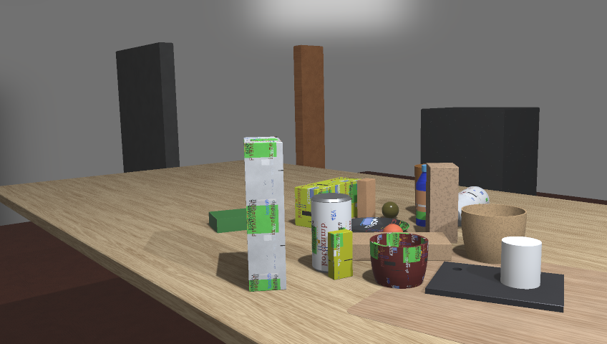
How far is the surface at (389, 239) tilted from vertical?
1°
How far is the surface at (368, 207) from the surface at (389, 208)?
2 inches
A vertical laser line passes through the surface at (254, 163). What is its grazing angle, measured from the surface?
0°
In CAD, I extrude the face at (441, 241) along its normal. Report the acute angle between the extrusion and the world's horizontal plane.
89°
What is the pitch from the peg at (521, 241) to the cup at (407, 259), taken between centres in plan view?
7 inches
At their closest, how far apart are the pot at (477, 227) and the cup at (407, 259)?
5 inches
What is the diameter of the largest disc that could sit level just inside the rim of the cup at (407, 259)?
3 inches
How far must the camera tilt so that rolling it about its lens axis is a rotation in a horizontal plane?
82°
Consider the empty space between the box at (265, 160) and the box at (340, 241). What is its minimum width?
3 inches
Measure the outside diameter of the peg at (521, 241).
2 inches
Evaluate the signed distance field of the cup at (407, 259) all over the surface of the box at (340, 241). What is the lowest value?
1 inch
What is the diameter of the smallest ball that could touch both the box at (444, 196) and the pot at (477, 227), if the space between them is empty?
2 inches
